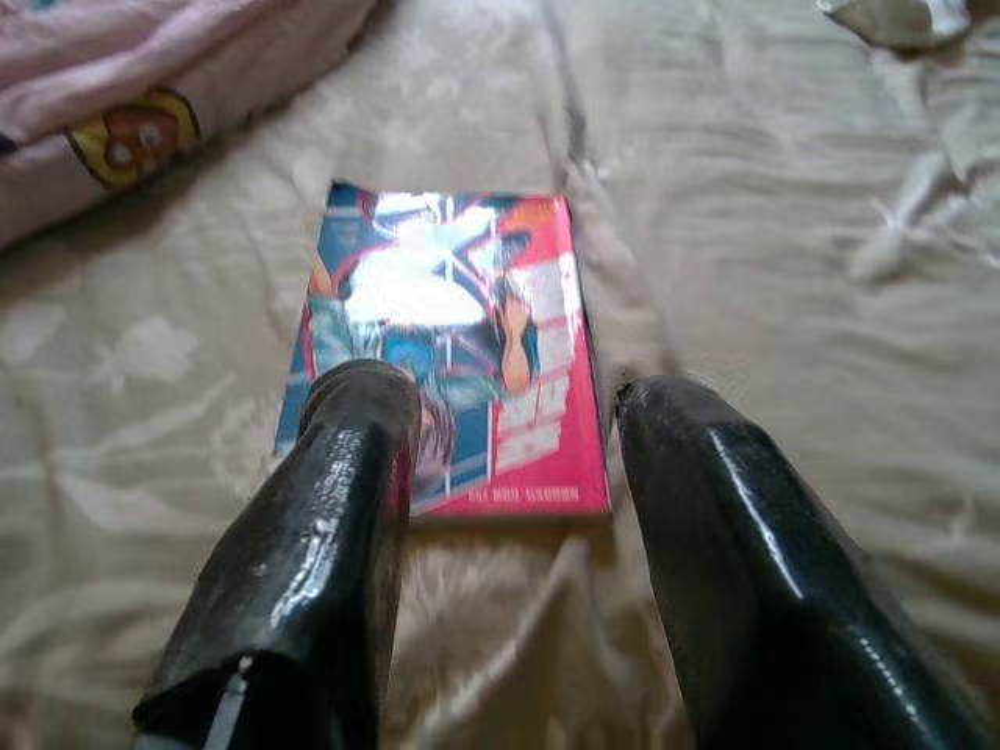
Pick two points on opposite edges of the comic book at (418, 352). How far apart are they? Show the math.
True size ≈ 12.8 cm
Edge pixels: (296, 345), (589, 362)
Apparent size = √((589 − 296)² + (362 − 345)²) = 293 px
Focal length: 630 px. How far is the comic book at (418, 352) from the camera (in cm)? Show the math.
Distance from the camera = focal length × true size / apparent size = 630 × 12.8 / 293 = 27.5 cm
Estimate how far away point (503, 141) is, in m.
0.381
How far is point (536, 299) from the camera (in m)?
0.299
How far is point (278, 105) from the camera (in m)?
0.383
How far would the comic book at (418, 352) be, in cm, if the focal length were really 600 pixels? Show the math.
Distance from the camera = focal length × true size / apparent size = 600 × 12.8 / 293 = 26.2 cm
